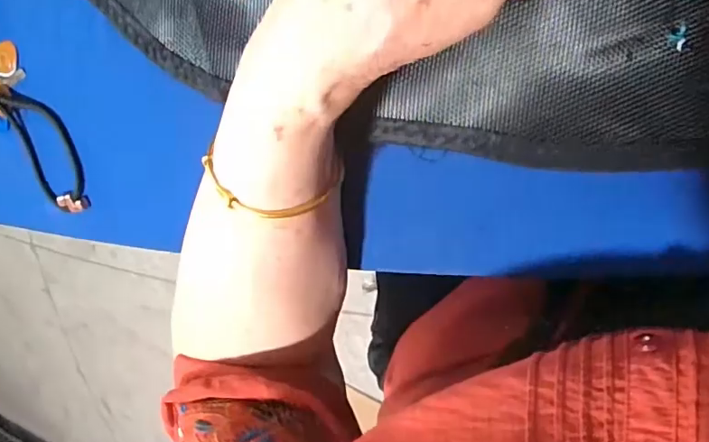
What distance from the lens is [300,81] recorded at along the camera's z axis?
195 mm

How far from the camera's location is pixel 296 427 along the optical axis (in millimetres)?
267

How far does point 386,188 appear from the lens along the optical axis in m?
0.292

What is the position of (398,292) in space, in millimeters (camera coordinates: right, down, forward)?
(36, 61, 470)

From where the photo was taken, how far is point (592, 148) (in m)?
0.238

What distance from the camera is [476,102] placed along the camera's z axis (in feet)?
0.811

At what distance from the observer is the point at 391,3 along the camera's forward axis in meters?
0.171

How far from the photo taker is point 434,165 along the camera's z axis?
0.908 ft

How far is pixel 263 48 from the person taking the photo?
20.6 cm

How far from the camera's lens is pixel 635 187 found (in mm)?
242

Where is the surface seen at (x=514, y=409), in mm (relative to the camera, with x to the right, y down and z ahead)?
(61, 79, 211)
